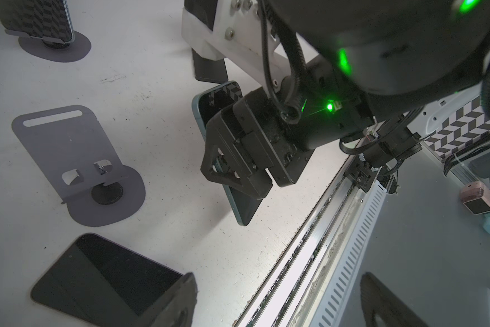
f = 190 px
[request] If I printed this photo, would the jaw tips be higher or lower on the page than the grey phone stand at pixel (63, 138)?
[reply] Lower.
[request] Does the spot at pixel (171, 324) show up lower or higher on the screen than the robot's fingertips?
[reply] Lower.
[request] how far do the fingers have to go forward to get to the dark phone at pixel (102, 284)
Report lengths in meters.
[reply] 0.081 meters.
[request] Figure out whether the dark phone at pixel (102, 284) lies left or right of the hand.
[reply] Left.
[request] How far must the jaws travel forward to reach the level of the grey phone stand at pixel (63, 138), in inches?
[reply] 5.2 inches.
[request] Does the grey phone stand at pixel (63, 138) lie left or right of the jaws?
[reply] Left.
